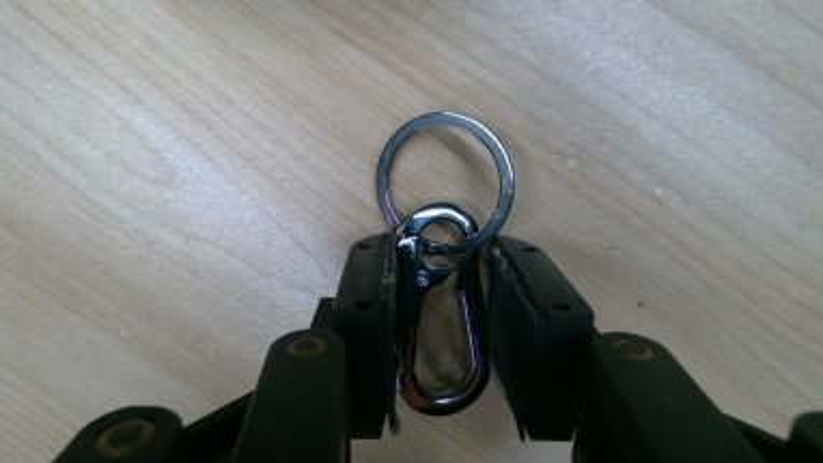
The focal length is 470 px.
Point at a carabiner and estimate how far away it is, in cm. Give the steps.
Location: (434, 401)
Opposite edges: (435, 203), (445, 414)
Apparent size = √((445 - 435)² + (414 - 203)²) = 211 px
Actual size ≈ 4.9 cm
Distance = focal length · actual size / apparent size = 470 · 4.9 / 211 = 10.9 cm
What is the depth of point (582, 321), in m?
0.07
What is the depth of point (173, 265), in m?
0.11
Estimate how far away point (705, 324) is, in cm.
10.9
